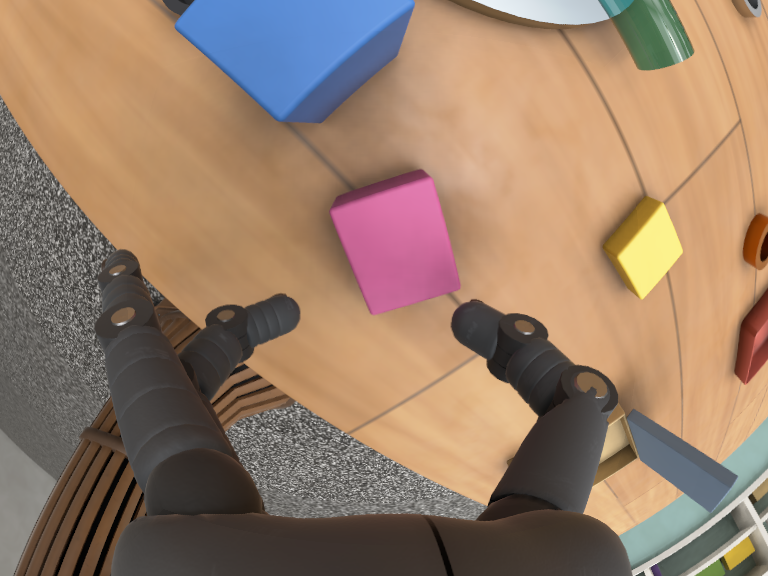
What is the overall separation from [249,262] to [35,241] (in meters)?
1.696

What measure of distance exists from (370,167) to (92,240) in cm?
136.4

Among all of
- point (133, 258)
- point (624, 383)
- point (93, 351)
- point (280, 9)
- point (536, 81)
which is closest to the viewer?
point (280, 9)

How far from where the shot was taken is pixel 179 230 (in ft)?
0.519

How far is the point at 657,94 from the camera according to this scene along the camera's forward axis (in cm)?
12.3

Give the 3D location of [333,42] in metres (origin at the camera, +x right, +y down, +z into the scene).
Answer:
(-0.013, -0.062, 0.066)

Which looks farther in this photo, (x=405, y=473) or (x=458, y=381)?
(x=405, y=473)

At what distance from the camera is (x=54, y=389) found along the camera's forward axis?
1.336 m

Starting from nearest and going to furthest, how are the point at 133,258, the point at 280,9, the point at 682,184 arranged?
the point at 280,9 < the point at 133,258 < the point at 682,184

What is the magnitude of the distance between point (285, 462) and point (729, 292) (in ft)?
6.011

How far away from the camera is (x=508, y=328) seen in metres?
0.109

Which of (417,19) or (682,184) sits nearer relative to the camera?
(417,19)

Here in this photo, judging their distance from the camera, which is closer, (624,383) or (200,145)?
(200,145)

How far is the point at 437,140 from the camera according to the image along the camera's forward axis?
0.468 feet

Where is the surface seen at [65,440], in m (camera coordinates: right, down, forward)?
(-2.808, 1.345, 1.664)

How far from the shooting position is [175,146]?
0.447 feet

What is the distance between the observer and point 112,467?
0.381m

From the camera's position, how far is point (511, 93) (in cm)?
13.1

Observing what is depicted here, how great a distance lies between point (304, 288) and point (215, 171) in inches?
3.16

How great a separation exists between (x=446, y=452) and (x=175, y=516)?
0.269 metres

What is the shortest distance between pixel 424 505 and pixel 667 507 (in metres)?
2.253

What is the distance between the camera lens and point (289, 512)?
185.8 cm

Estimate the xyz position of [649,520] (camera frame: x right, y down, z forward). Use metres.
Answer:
(2.312, 2.024, 1.645)
